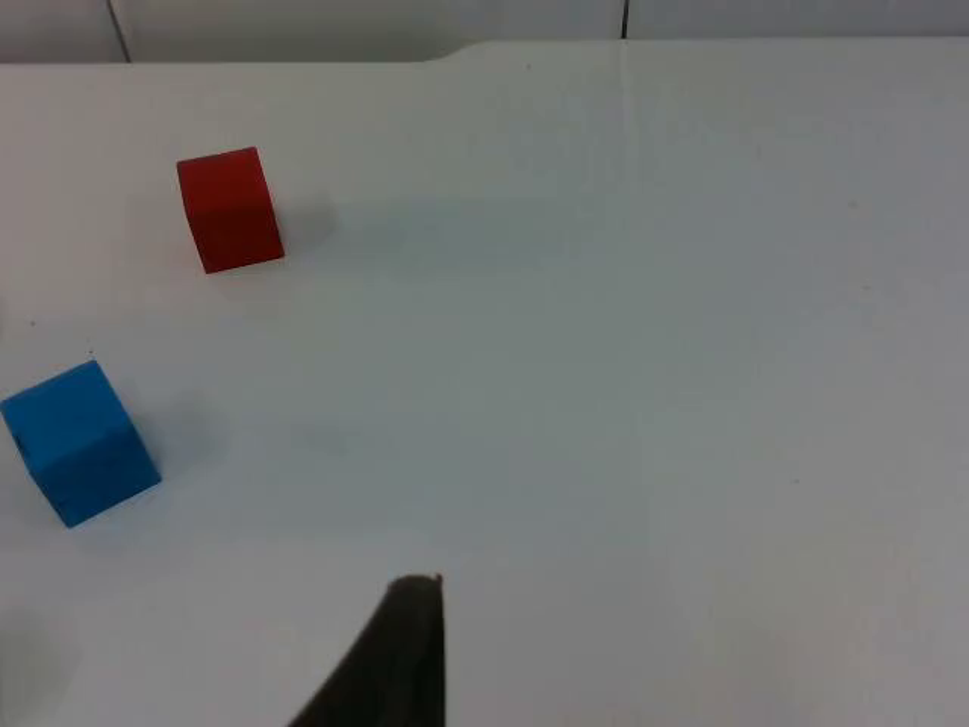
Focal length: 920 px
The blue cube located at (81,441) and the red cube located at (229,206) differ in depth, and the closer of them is the blue cube.
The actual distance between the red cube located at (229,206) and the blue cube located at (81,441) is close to 17 cm.
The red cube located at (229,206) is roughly 5 cm across.
